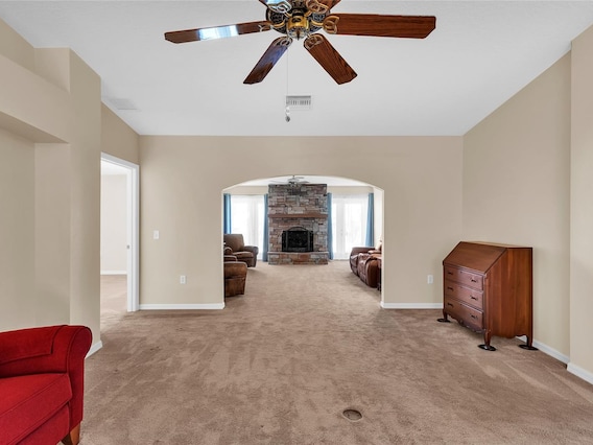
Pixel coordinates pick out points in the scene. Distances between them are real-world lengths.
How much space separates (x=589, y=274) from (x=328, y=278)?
178 inches

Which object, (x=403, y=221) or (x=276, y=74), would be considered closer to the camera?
(x=276, y=74)

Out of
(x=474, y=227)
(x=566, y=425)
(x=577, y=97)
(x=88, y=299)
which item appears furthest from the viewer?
(x=474, y=227)

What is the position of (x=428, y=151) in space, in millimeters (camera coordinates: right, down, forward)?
(1967, -1048, 4220)

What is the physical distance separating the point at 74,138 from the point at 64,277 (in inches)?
49.0

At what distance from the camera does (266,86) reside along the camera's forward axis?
3.05 meters

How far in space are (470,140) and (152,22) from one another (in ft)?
13.1

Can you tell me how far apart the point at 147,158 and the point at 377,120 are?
10.9 ft

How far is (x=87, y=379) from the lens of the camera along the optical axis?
2.33 metres

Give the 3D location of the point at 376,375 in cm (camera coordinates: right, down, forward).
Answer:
(67, 128, 239)

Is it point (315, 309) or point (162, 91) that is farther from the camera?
point (315, 309)

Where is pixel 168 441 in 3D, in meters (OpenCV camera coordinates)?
(-0.74, 1.28, 1.68)

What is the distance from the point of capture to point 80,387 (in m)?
1.66

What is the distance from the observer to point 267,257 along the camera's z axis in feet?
28.8

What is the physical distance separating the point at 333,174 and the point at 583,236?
280 cm

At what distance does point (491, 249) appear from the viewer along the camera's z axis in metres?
3.15

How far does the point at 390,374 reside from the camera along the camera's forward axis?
2.40m

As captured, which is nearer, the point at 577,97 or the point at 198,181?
the point at 577,97

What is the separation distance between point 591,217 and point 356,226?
7047 millimetres

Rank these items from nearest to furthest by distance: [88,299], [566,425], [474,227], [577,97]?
[566,425]
[577,97]
[88,299]
[474,227]

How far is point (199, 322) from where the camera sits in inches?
144

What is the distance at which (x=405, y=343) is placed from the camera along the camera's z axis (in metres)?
3.02

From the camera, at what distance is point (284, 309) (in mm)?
4159
